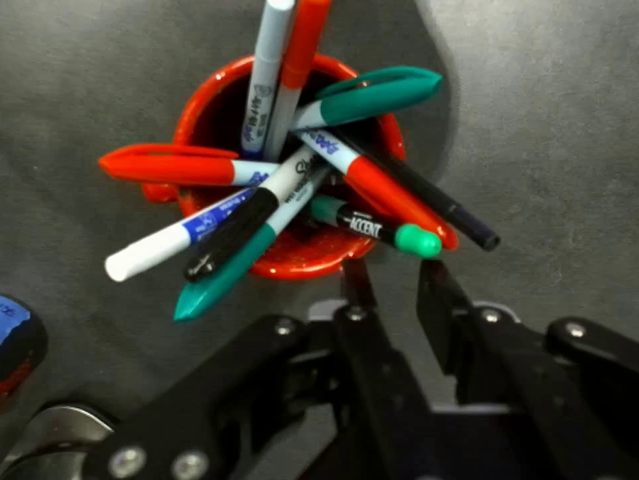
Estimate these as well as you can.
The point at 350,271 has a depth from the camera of 16 centimeters.
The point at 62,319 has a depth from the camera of 31 centimeters.
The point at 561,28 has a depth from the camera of 24 centimeters.
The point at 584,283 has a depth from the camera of 29 centimeters.
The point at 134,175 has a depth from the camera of 16 centimeters.
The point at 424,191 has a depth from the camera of 16 centimeters.
